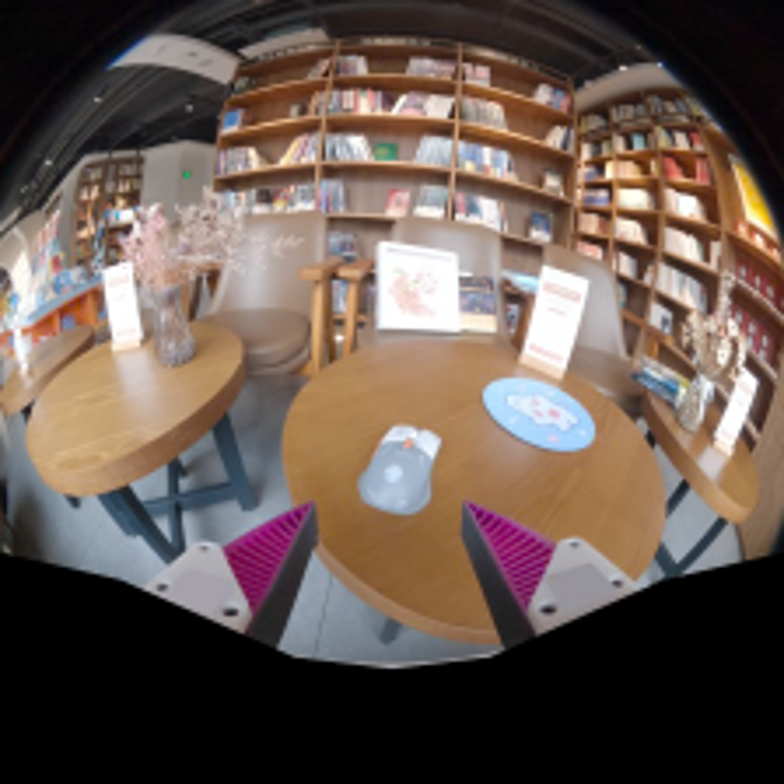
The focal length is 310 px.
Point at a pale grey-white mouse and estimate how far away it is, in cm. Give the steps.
Location: (404, 463)
Endpoints: (369, 463), (427, 475)
Size in pixels = sqrt((427 - 369)**2 + (475 - 463)**2) = 59 px
Physical size ~ 5.7 cm
Distance from the camera = focal length * physical size / size in pixels = 310 * 5.7 / 59 = 29.9 cm
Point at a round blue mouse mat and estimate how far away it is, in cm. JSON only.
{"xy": [540, 414], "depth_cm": 44.5}
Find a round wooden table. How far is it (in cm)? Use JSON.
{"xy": [386, 554], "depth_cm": 23.9}
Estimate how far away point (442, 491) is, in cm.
30.7
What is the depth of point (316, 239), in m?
1.073
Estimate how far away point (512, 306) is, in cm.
206.7
